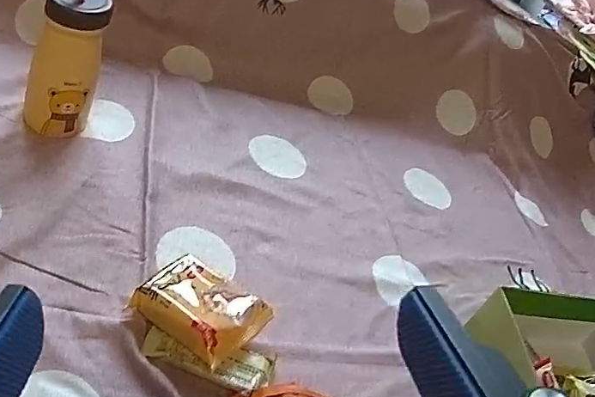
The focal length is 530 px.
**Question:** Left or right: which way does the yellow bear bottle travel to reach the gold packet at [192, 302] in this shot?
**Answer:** right

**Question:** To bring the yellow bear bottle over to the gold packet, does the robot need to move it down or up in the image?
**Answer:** down

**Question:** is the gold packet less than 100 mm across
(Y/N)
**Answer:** Y

